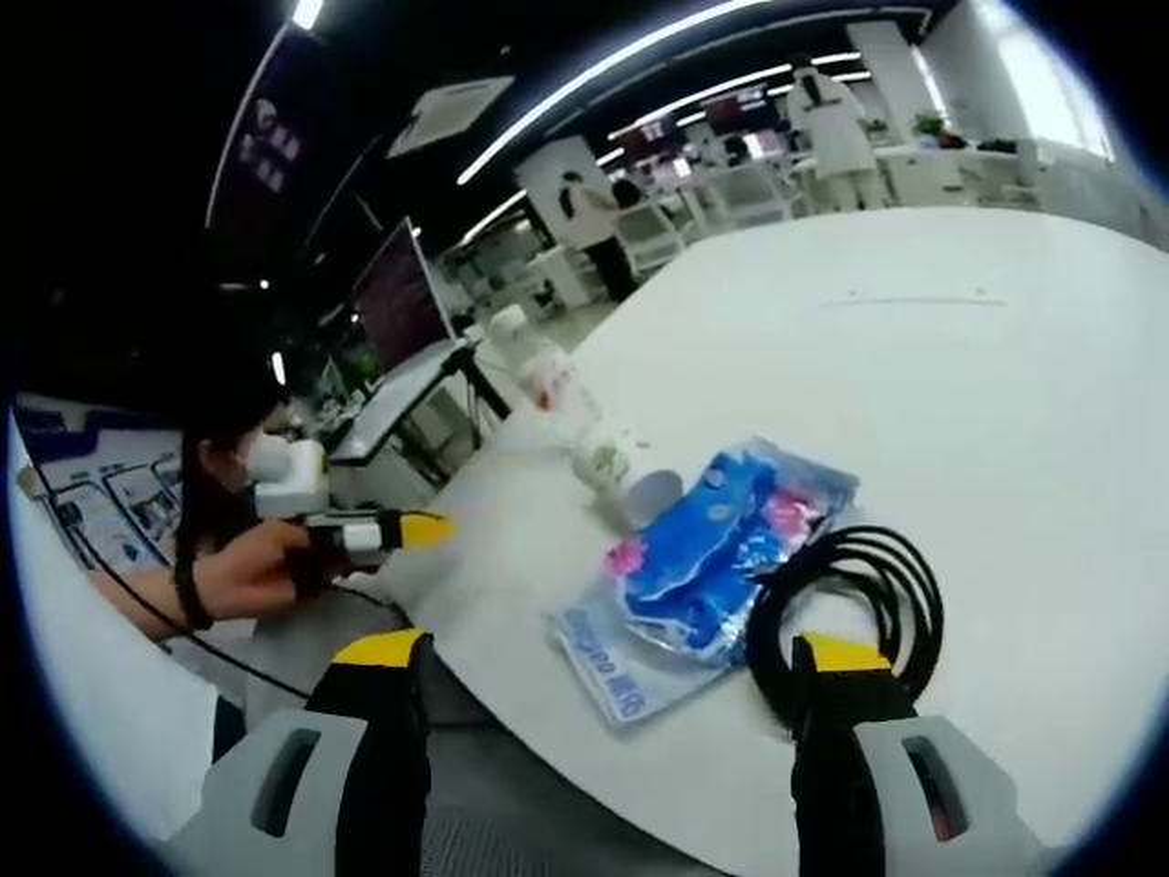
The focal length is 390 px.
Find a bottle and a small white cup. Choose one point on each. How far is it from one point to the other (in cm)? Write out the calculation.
Bottle: pixel (541, 366), depth ≈ 38.5 cm
Small white cup: pixel (614, 464), depth ≈ 29.6 cm
Gap across the image ≈ 12.1 cm
Depth gap = 38.5 − 29.6 = 8.9 cm
Straight-line distance = √(gap across the image² + depth gap²) = √(12.1² + 8.9²) = 15.0 cm
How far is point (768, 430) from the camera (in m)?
0.322
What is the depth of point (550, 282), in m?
3.873
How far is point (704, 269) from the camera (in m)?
0.790
